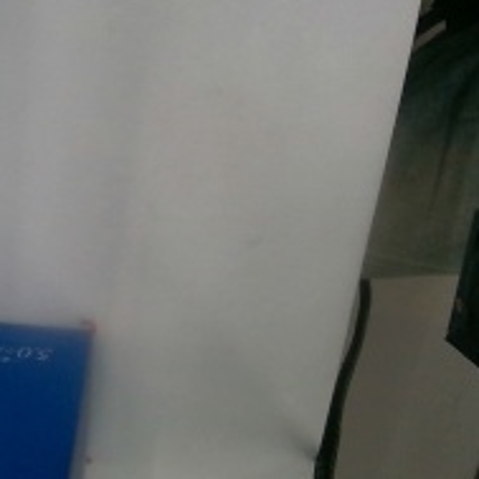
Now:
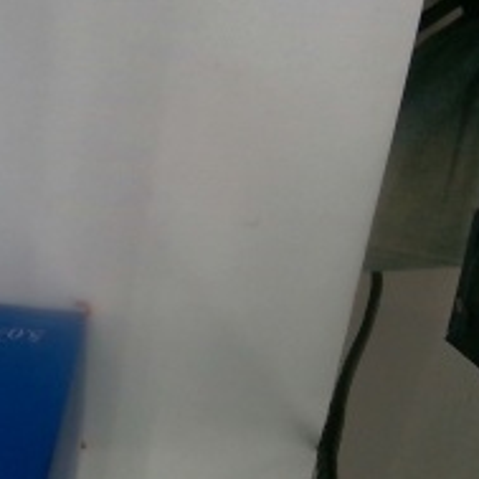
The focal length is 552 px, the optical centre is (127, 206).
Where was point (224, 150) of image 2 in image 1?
[226, 171]
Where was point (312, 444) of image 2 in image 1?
[310, 455]
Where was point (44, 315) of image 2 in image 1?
[52, 333]
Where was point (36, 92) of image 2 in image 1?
[44, 116]
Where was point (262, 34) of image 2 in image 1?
[263, 59]
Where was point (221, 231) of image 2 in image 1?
[224, 249]
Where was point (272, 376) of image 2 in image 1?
[273, 387]
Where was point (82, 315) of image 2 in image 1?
[87, 333]
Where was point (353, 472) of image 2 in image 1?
[345, 473]
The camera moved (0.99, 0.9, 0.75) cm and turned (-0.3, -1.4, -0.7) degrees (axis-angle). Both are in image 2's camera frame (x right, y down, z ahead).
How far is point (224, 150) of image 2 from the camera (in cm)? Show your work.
In image 1: (226, 171)
Lens distortion: small
Without the rotation = (226, 171) rotated by (0.3, 1.4, 0.7) degrees = (240, 169)
Disparity in y = 169 − 150 = 19 px
Pixels from centre = 169 − 206 = -37 px
Depth = (focal length × move down − pixels from centre × move ahead) / disparity = (552 × 0.9 − (-37) × 0.75) / 19 = (496.8 − (-27.75)) / 19 = 524.55 / 19 = 27.6 cm
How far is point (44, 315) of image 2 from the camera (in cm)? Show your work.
In image 1: (52, 333)
Lens distortion: small
Without the rotation = (52, 333) rotated by (0.3, 1.4, 0.7) degrees = (64, 329)
Disparity in x = 64 − 44 = 20 px
Pixels from centre = 64 − 127 = -63 px
Depth = (focal length × move right − pixels from centre × move ahead) / disparity = (552 × 0.99 − (-63) × 0.75) / 20 = (546.48 − (-47.25)) / 20 = 593.73 / 20 = 29.7 cm
